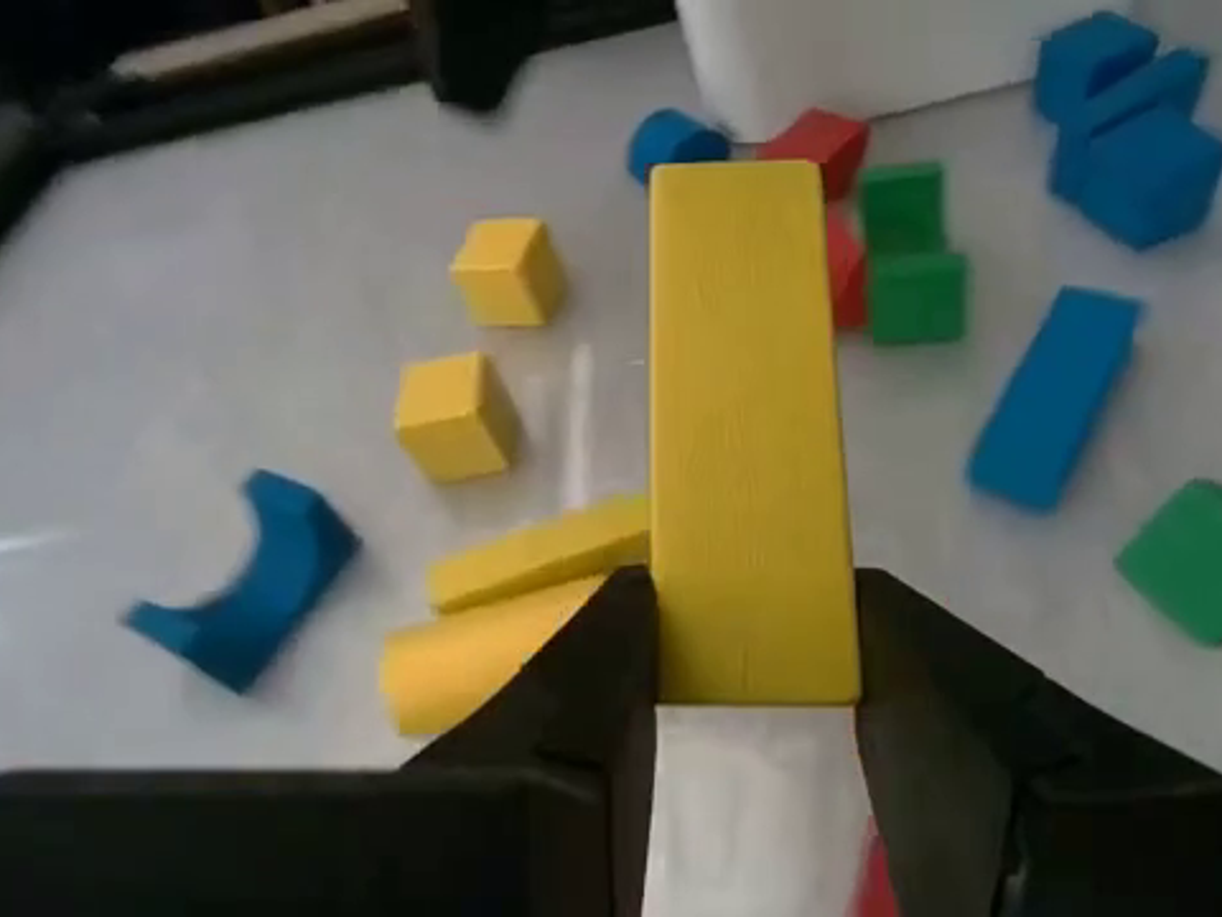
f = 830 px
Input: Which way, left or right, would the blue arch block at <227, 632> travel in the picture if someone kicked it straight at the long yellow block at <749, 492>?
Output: Right
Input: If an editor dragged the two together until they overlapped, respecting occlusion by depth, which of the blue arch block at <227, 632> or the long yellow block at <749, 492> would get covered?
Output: The blue arch block
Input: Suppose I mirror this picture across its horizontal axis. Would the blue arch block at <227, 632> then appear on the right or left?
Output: Left
